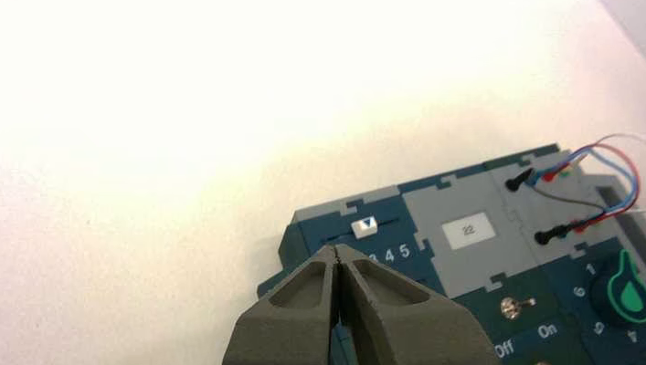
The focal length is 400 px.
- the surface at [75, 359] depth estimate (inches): 13
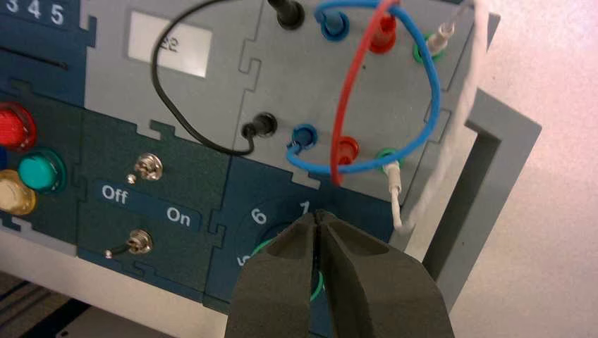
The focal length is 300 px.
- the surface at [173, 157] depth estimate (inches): 7
